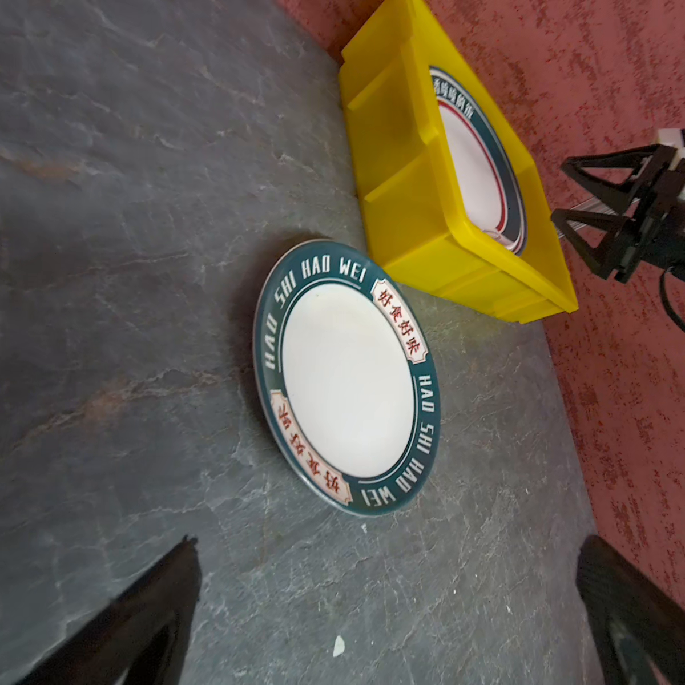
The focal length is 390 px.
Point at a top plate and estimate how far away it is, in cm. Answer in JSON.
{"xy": [345, 367], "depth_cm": 27.9}
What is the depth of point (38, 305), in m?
0.16
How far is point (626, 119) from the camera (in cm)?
60.0
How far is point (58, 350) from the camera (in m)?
0.16
